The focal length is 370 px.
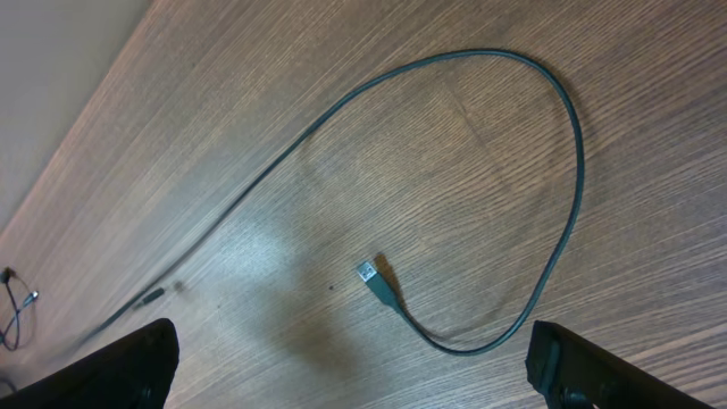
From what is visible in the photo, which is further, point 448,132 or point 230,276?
point 230,276

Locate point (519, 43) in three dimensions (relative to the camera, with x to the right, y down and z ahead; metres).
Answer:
(0.108, -0.108, 0.248)

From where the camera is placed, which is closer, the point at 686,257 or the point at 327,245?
the point at 686,257

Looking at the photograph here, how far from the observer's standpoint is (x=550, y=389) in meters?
0.088

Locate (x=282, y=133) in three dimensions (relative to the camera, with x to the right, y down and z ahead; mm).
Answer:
(-71, -64, 337)

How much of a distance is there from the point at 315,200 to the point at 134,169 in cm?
25.4

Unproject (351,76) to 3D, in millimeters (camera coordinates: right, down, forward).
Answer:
(-7, -105, 304)

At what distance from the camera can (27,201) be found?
1.802 ft

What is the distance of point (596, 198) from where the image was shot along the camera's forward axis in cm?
23.4

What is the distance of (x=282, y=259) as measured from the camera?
13.68 inches

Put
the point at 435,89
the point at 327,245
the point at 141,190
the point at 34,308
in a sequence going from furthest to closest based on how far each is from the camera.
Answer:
the point at 34,308 → the point at 141,190 → the point at 327,245 → the point at 435,89

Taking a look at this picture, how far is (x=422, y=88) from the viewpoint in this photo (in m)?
0.279

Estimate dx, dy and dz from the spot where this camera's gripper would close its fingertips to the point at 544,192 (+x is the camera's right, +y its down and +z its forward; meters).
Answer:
(0.125, -0.042, 0.153)

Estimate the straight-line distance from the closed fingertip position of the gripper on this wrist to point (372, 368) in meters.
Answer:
0.244

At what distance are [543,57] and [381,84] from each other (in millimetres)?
116

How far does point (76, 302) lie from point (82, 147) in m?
0.218

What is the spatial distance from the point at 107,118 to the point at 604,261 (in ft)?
1.754

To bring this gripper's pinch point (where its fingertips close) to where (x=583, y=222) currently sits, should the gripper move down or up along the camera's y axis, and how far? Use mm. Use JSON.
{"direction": "up", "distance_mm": 23}

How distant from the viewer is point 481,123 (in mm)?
262

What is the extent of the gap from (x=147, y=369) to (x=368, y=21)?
11.26 inches

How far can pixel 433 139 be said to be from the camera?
0.278 m

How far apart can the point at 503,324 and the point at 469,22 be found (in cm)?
21.8

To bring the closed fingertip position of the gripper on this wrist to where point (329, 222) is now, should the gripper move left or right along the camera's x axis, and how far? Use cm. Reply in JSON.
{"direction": "left", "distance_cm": 2.6}

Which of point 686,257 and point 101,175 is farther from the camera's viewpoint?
point 101,175

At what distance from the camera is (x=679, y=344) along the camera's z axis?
0.725ft

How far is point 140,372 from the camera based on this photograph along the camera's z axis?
0.078 metres

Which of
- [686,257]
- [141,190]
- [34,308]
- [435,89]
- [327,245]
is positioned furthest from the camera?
[34,308]
